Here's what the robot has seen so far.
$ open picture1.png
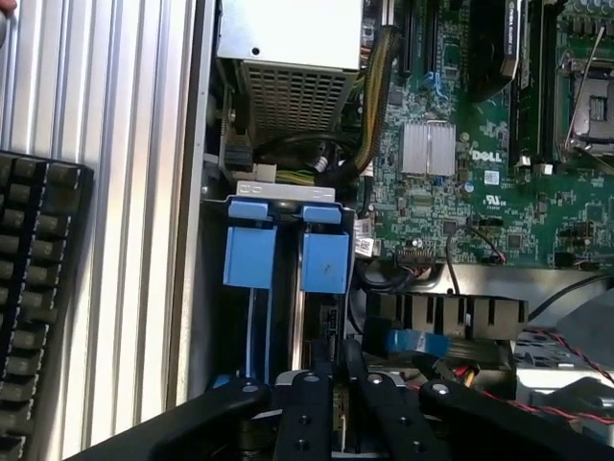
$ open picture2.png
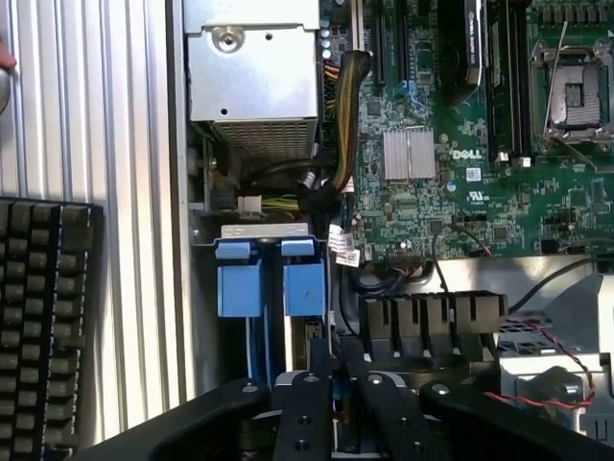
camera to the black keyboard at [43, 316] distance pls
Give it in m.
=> 0.314
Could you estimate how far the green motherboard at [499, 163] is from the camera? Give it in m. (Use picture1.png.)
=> 0.324
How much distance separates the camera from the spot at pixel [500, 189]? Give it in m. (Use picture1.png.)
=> 0.323
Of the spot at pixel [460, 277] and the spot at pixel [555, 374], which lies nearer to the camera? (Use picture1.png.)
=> spot at pixel [555, 374]
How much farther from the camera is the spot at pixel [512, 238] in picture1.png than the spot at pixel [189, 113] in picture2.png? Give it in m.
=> 0.136
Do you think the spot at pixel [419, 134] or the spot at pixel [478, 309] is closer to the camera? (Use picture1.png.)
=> spot at pixel [478, 309]
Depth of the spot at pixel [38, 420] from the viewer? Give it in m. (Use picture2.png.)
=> 0.311
